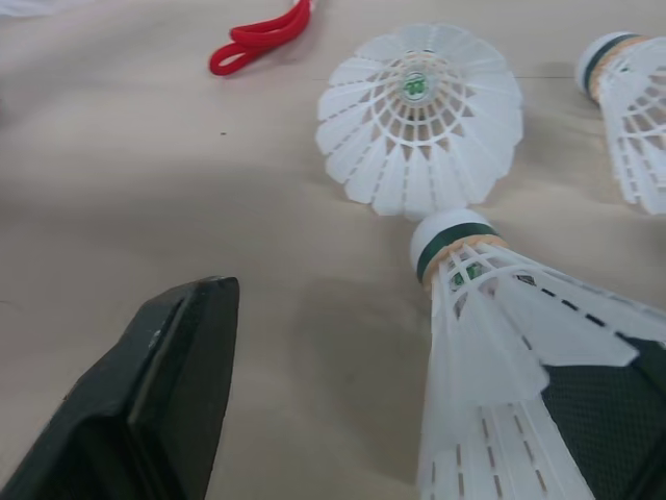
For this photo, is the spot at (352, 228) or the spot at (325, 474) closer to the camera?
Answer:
The spot at (325, 474).
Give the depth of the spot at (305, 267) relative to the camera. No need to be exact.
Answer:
0.13 metres.
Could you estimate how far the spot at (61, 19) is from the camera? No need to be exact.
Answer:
0.29 metres.
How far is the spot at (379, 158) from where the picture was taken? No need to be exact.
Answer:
0.15 metres.
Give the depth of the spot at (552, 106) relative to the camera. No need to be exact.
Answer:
0.17 metres.
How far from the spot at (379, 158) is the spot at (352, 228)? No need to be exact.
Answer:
0.03 metres.
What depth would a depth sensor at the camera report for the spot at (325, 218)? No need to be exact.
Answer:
0.15 metres.
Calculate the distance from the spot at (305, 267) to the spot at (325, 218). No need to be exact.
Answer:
0.02 metres.
